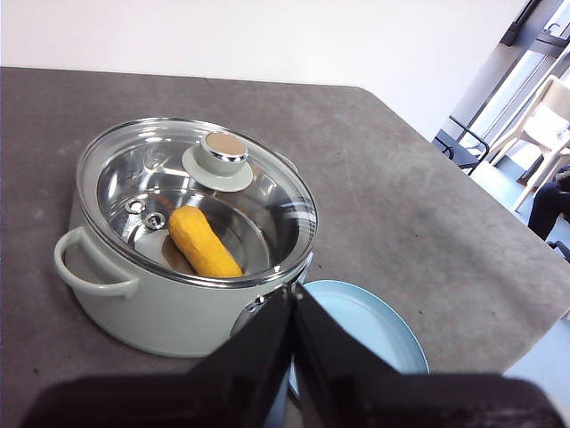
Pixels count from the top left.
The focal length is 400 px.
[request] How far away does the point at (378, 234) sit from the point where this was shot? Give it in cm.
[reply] approximately 70.8 cm
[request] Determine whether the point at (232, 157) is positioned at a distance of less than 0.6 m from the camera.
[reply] yes
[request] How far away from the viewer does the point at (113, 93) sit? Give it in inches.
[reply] approximately 28.3 in
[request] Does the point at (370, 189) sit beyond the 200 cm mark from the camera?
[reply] no
